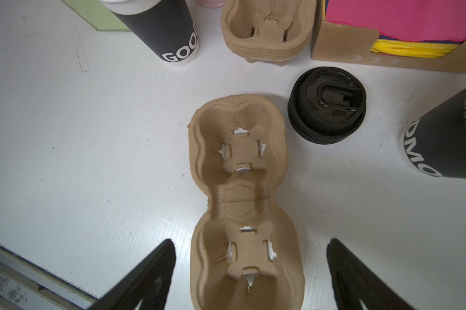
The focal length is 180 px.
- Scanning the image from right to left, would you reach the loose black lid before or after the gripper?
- Before.
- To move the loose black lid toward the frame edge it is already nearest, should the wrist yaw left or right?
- Left.
